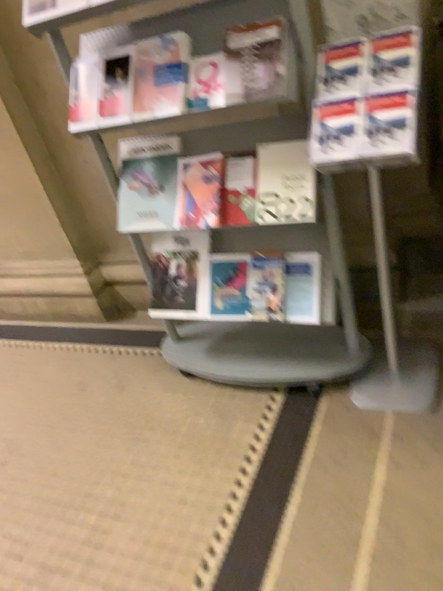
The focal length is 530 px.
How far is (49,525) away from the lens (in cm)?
156

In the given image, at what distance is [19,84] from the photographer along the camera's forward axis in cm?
199

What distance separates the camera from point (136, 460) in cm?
167

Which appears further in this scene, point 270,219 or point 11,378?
point 11,378

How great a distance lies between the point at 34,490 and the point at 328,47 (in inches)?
60.9

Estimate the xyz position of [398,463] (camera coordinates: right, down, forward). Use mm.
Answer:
(469, 446, 1419)

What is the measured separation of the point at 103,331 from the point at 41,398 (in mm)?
421

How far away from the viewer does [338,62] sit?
1196mm

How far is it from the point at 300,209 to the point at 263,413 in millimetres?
698

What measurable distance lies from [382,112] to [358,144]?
81 mm

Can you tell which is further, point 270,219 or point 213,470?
point 213,470

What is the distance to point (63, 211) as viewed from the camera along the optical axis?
224 cm

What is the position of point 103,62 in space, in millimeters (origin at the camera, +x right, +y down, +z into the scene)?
(-321, -637, 1418)

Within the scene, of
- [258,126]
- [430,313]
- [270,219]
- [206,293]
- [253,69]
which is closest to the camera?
[253,69]

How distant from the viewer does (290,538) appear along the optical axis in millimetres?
1315

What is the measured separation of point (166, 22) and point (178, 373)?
1.17 metres

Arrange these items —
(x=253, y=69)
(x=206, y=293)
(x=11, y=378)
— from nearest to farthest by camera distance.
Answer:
1. (x=253, y=69)
2. (x=206, y=293)
3. (x=11, y=378)

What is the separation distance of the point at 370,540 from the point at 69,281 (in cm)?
166

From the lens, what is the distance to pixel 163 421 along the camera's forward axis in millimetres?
1793

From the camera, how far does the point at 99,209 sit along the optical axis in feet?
7.39

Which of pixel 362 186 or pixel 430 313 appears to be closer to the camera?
pixel 362 186

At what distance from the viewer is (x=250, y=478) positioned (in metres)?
1.50

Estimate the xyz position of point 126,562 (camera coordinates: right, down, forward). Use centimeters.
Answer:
(-25, 69, 138)
